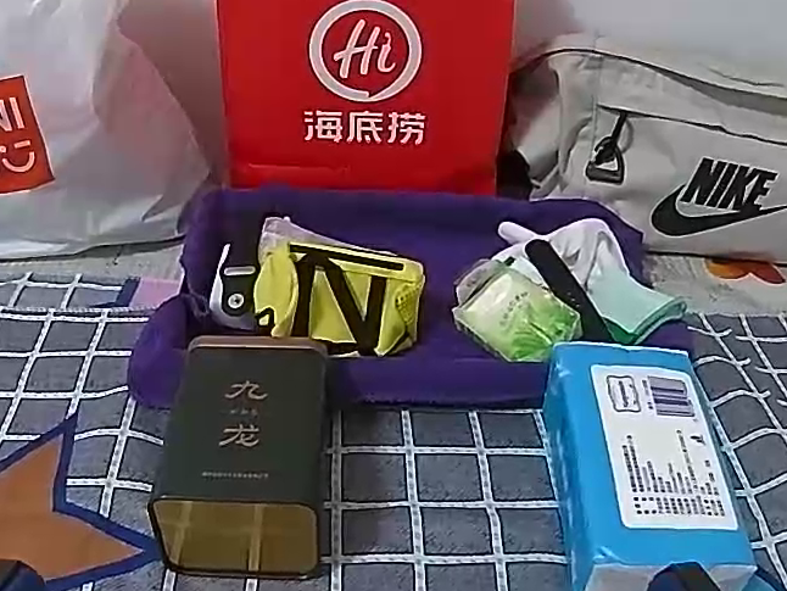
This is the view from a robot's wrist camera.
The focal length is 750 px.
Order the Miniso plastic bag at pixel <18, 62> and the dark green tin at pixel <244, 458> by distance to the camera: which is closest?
The dark green tin is closer.

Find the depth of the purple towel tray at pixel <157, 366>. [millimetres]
The camera is 445 mm from the purple towel tray at pixel <157, 366>.

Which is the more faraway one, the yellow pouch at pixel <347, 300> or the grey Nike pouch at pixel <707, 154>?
The grey Nike pouch sits farther back.

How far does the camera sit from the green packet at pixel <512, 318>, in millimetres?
Approximately 487 mm.

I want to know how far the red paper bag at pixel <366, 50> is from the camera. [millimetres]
538 mm.

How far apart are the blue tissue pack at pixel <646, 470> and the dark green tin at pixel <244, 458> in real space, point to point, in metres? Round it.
Roughly 0.20 m.

